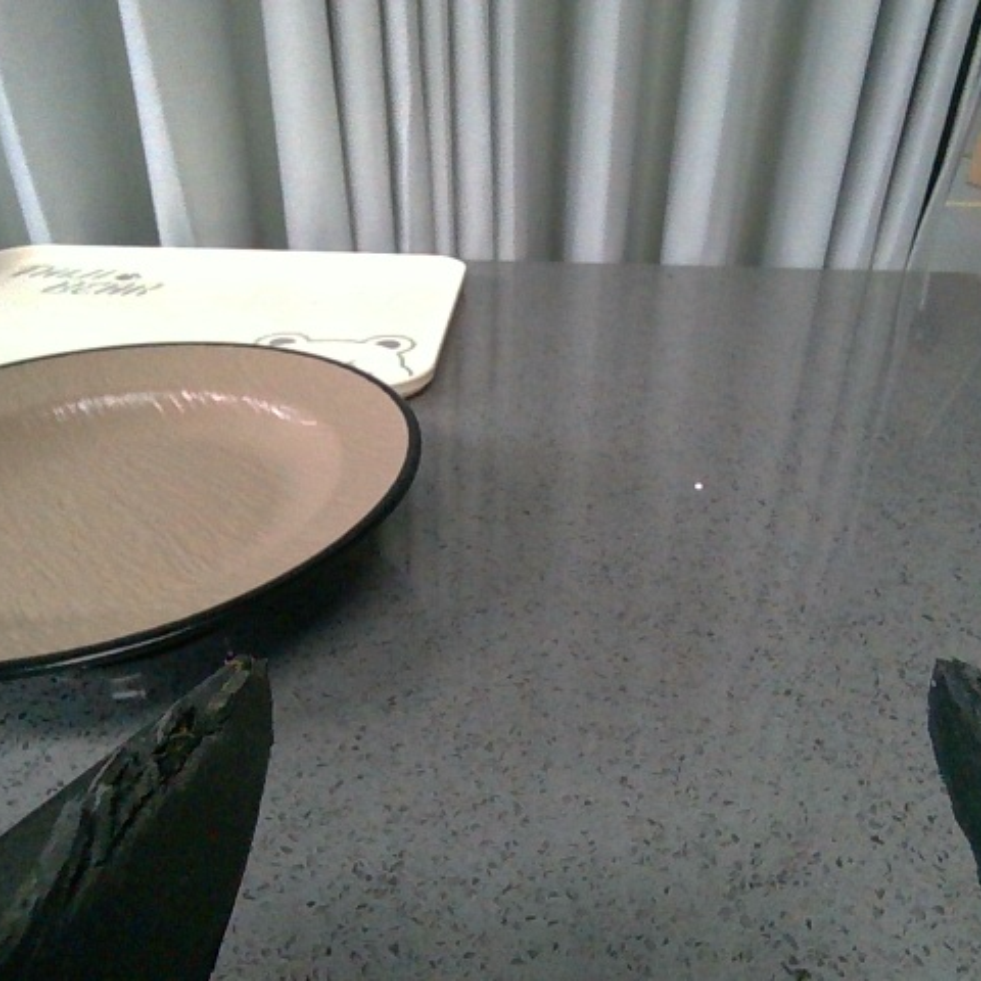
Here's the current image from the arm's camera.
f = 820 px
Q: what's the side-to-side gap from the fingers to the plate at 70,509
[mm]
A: left by 181 mm
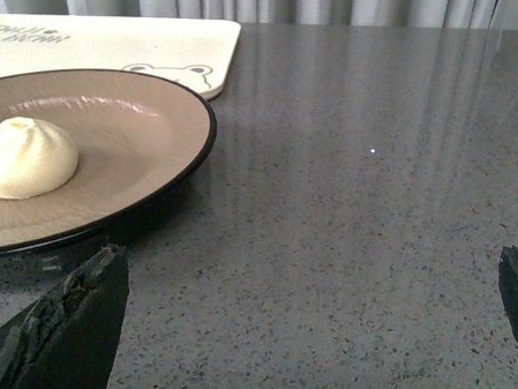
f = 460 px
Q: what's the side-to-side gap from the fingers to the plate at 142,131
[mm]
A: left by 98 mm
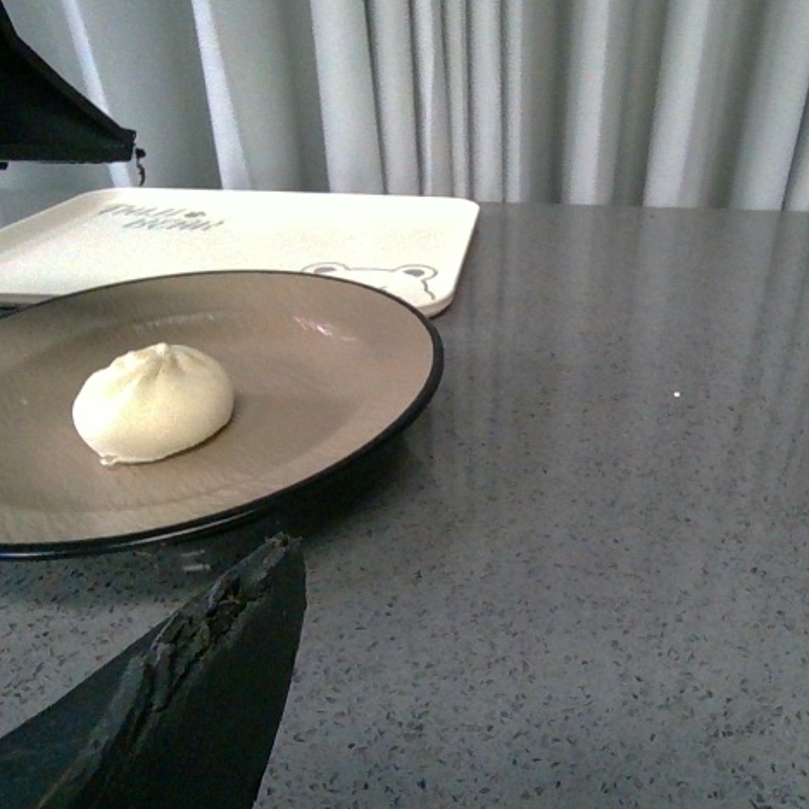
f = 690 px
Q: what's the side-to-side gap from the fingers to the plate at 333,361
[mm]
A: left by 95 mm
